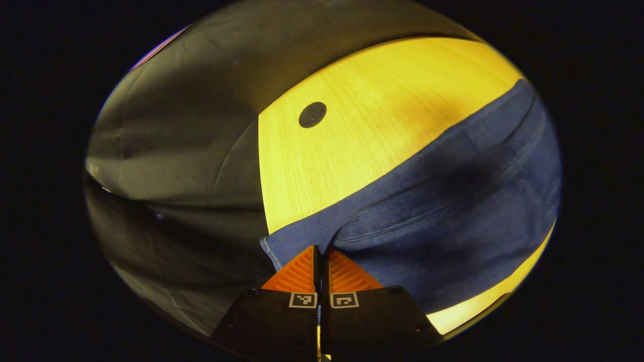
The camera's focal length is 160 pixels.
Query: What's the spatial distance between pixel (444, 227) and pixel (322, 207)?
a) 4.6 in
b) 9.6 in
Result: a
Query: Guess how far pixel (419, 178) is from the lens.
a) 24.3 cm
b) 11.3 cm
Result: b
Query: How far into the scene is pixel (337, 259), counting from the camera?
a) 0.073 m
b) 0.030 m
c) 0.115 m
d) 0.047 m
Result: c
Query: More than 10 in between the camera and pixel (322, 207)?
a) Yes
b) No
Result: b
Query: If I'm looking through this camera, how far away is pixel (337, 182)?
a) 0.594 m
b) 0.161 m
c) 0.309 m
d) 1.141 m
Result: b
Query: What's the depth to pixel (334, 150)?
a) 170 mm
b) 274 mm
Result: a
